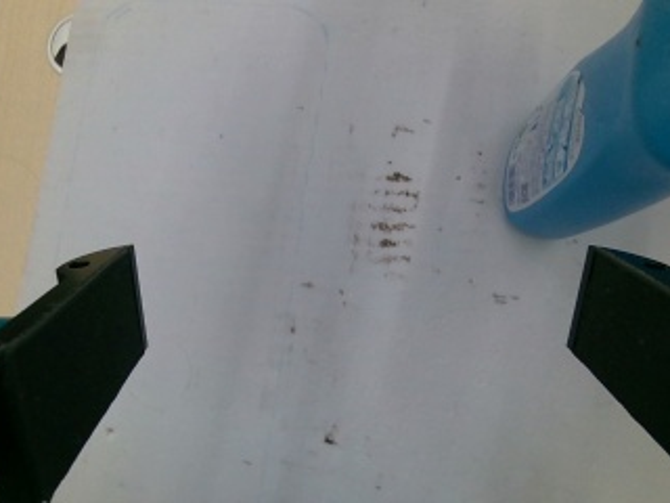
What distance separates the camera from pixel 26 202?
1.158 ft

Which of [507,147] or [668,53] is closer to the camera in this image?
[668,53]

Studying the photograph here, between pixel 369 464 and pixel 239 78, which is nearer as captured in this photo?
pixel 369 464

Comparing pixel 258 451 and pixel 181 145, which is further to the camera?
pixel 181 145

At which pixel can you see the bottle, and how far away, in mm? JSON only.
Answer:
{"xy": [627, 126], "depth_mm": 159}

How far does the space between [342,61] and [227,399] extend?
0.811 feet

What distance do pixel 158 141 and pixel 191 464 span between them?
0.749 ft

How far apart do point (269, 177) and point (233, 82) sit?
7.6cm

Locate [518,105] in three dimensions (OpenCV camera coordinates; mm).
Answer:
(122, -97, 307)

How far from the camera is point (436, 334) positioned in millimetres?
299

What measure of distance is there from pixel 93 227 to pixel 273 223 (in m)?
0.135

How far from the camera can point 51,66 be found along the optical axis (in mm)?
361

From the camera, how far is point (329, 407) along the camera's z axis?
30.0cm

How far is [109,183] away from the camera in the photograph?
12.88 inches

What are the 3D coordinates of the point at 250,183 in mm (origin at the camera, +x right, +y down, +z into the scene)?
(-60, -48, 318)

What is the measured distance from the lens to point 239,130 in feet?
1.057

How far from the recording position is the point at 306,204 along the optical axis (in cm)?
31.3

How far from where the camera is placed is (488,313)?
29.7 cm
